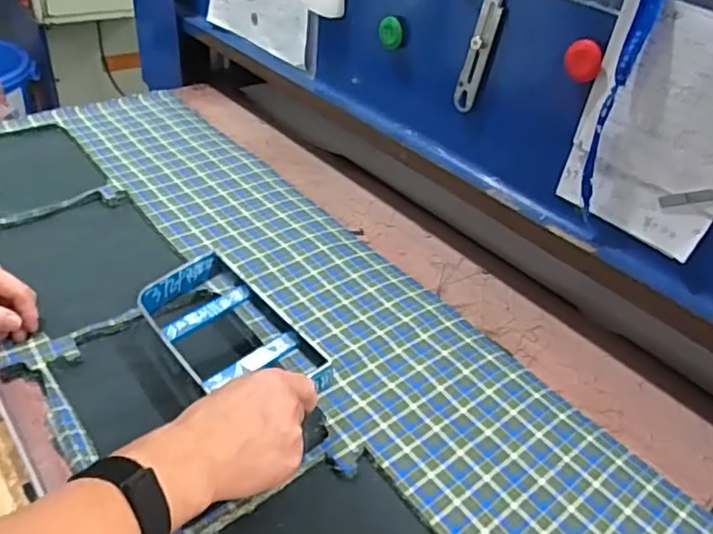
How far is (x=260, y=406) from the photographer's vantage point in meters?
0.444

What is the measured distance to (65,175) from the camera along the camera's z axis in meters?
0.872

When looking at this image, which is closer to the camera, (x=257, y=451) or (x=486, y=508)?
(x=257, y=451)

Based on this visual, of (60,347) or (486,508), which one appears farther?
(60,347)

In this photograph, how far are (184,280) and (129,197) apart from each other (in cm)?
25.8

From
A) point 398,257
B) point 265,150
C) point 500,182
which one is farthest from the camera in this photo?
point 265,150

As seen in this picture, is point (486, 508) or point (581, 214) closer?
point (486, 508)

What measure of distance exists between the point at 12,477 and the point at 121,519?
0.886ft

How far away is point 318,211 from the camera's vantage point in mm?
843

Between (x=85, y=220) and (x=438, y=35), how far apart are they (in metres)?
0.522

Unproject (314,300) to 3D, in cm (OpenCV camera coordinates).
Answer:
(-4.9, 4.0, 69.2)

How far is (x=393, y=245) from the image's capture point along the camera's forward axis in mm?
815

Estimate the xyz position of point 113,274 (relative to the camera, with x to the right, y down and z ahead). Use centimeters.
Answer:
(-30.1, 0.9, 72.6)

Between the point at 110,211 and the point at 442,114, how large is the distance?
0.470 metres

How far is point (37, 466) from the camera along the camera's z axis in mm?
524

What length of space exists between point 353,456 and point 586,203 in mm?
359

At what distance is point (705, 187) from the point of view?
0.538 metres

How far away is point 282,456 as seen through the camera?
17.24 inches

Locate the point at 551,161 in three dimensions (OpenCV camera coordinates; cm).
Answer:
(22.0, -11.8, 65.9)

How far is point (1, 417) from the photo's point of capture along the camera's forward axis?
579mm

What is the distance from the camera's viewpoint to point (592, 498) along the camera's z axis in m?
0.517

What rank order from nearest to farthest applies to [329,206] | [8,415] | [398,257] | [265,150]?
[8,415], [398,257], [329,206], [265,150]

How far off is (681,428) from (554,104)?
1.205ft
